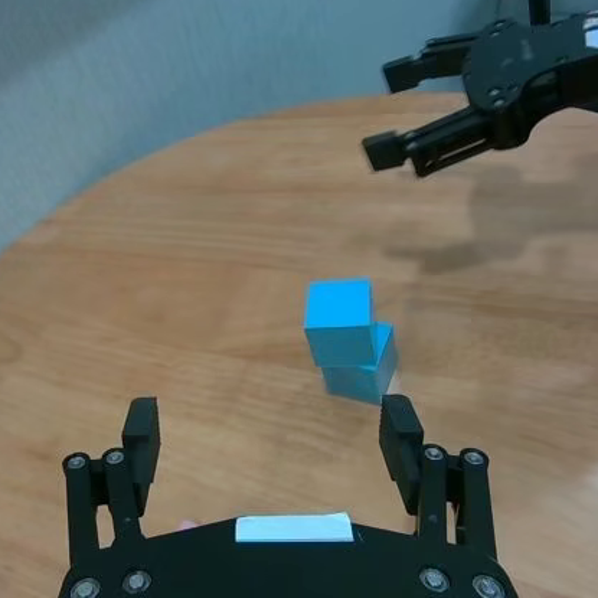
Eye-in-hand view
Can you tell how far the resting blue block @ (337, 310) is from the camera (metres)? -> 0.264 metres
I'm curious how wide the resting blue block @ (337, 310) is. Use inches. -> 1.2 inches
